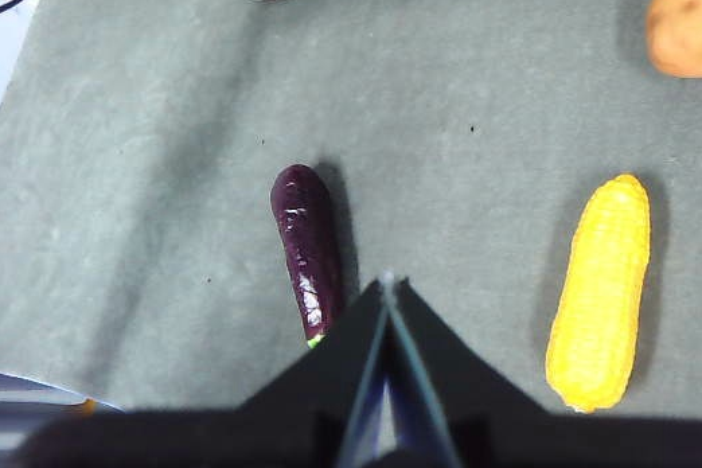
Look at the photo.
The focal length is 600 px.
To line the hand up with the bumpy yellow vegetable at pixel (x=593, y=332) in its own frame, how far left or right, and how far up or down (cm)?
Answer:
Move 10.6 cm right and 12.1 cm down.
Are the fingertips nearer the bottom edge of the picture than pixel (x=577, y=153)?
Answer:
Yes.
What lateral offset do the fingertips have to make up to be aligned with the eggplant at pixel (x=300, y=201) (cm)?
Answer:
Best guess: 7.2 cm left.
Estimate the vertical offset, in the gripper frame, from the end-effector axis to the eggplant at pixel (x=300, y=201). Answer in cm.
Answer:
It's 11.5 cm down in the gripper's frame.
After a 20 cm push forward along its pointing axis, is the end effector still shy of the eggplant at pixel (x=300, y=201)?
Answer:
yes
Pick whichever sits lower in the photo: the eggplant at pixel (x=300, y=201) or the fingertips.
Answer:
In the photo, the fingertips appear lower than the eggplant at pixel (x=300, y=201).
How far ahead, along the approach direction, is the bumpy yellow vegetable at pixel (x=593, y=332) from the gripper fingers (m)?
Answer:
0.153 m in the pointing direction.
